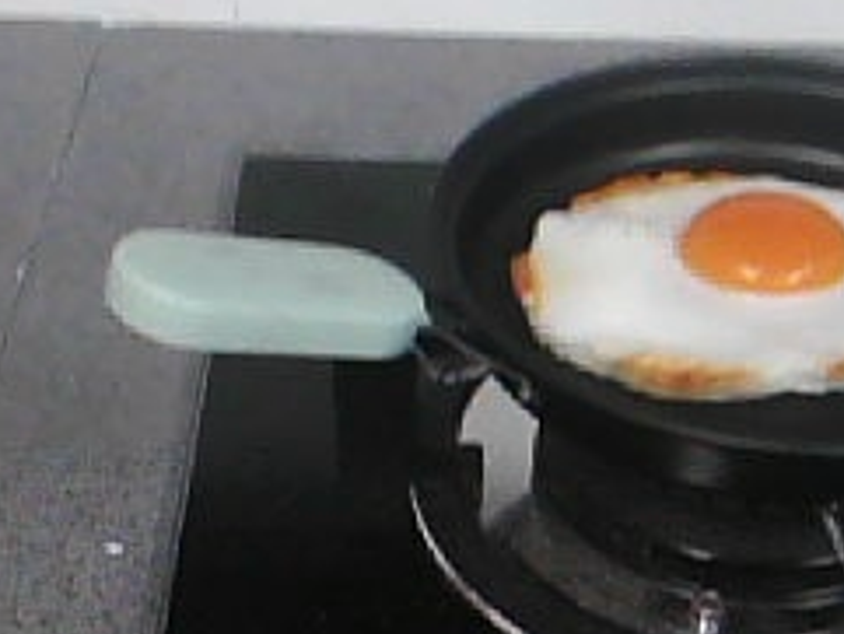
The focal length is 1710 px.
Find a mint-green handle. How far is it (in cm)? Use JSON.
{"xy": [208, 292], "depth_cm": 32.4}
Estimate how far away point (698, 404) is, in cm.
38.3
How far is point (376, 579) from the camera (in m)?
0.433
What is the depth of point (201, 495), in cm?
45.5
